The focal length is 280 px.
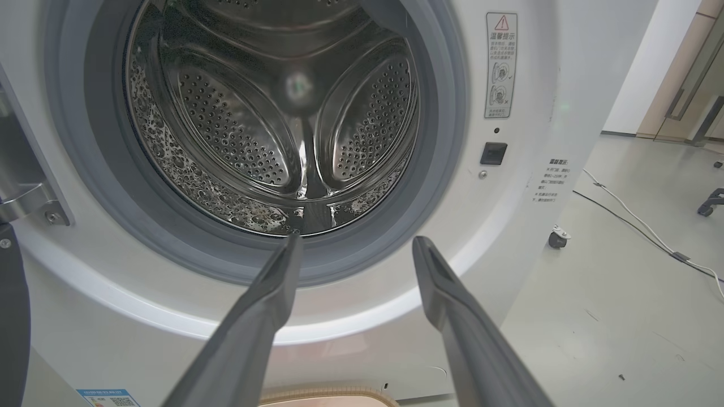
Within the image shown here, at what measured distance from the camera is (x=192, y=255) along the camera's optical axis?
27.7 centimetres

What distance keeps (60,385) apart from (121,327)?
0.672 ft

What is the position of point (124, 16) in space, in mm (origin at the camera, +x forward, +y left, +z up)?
(220, 201, 169)

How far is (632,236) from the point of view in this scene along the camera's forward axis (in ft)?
3.582

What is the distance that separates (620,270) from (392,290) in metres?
1.017

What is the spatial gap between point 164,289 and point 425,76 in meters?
0.334

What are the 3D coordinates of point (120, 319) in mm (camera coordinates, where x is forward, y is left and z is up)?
(290, 263, -112)

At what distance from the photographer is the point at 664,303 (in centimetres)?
78.2

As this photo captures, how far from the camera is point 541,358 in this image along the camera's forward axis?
625 mm

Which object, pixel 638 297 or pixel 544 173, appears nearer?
pixel 544 173

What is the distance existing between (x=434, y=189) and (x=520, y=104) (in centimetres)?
10.1

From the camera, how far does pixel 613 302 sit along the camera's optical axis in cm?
77.6

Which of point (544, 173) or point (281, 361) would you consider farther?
point (281, 361)

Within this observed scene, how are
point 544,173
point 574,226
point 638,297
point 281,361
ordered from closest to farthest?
point 544,173
point 281,361
point 638,297
point 574,226

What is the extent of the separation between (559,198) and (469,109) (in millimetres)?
139

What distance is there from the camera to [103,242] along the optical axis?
25.6 cm

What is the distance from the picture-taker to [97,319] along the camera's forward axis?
0.937ft

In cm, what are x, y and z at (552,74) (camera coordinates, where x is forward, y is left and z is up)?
(21.1, -14.8, 11.1)

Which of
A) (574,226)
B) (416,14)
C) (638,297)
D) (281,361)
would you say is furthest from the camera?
(574,226)

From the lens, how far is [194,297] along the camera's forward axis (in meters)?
0.302

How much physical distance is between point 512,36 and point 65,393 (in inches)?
27.04

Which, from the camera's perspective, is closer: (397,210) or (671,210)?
(397,210)

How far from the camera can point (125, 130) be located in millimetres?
256
